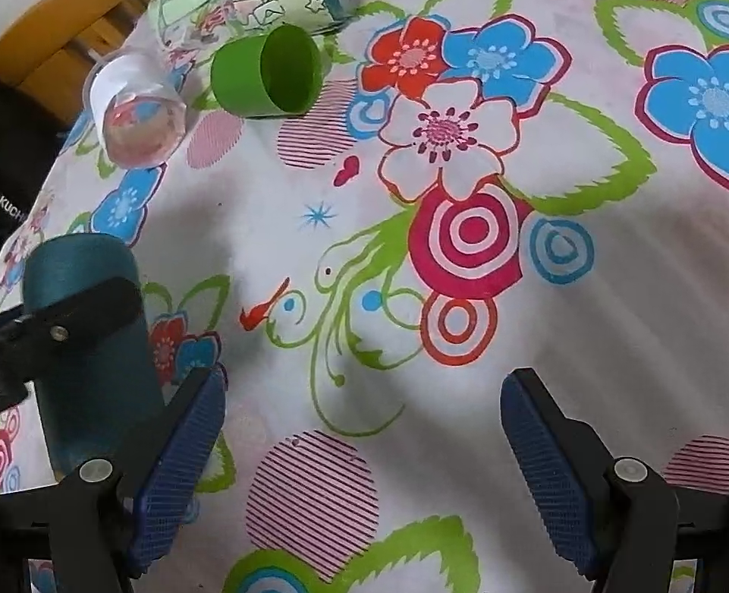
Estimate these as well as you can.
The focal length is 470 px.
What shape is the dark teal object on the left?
Roughly cylindrical
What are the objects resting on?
A table with a floral cloth
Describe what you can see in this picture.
A gripper's two dark jaws reach over a white cloth printed with colourful flowers, leaves and circles. A dark teal cylindrical object with a black part across it is at the left, and a green cup on its side and a clear container with a white upper part are near the top. Part of a wooden piece of furniture shows in the top left corner.
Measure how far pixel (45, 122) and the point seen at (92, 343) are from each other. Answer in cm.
103.2 cm or so.
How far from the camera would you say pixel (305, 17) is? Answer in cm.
Around 25.3 cm.
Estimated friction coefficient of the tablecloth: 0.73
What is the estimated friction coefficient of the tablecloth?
0.73
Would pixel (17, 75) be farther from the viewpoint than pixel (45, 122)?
no
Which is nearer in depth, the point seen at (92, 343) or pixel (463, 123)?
The point seen at (92, 343), it seems.
